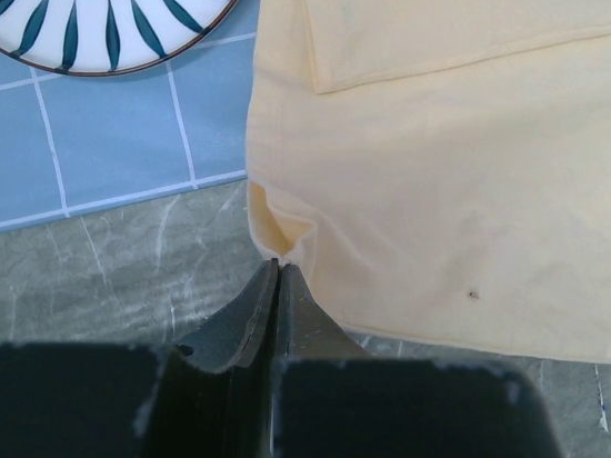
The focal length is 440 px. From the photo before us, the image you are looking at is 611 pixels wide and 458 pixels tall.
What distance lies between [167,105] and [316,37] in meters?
0.100

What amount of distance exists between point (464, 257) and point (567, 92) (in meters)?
0.126

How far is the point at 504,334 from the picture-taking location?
0.287 metres

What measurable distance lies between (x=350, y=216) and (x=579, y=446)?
244 mm

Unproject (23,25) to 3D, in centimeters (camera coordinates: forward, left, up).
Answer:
(24.9, 16.6, 12.0)

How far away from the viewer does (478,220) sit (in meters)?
0.286

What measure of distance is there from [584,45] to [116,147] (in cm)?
30.5

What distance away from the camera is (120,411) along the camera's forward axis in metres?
0.031

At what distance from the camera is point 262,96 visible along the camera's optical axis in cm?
26.5

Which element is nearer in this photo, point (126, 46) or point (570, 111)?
point (126, 46)

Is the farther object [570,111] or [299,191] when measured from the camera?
[570,111]

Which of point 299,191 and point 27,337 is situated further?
point 27,337

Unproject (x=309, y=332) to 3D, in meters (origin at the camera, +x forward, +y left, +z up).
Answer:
(0.087, -0.001, -0.021)

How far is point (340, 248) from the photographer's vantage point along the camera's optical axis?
258mm

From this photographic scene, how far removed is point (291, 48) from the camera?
10.35 inches

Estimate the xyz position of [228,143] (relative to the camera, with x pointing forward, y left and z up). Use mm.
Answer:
(271, 48, 53)

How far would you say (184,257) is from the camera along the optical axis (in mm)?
283

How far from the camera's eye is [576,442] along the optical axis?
0.317 meters

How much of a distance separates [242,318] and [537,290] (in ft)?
0.863

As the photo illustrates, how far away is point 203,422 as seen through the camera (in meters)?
0.052

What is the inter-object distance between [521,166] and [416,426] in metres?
0.293
